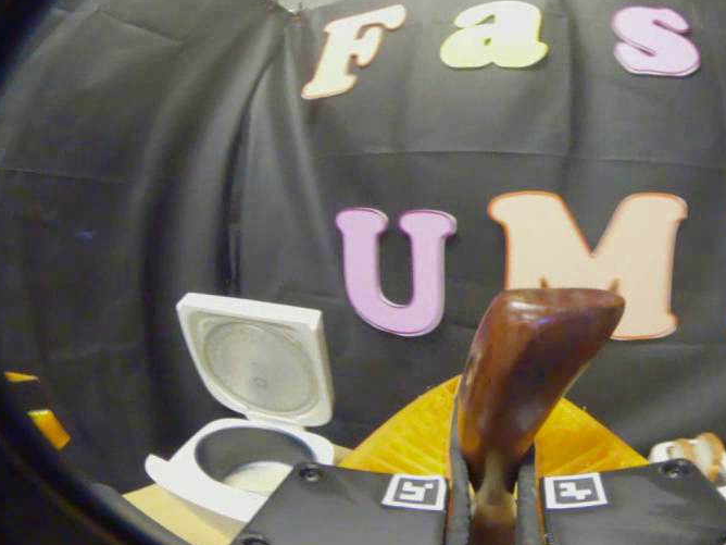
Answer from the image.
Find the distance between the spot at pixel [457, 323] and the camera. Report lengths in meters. Approximately 0.66 meters.
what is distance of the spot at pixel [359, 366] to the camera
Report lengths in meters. Approximately 0.79 meters.
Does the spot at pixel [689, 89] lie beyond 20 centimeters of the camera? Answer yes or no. Yes.
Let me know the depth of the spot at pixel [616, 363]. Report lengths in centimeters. Approximately 50 centimeters.
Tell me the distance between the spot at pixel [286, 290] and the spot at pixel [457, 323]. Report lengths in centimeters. Approximately 44 centimeters.
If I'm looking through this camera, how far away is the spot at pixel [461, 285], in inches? Approximately 25 inches.
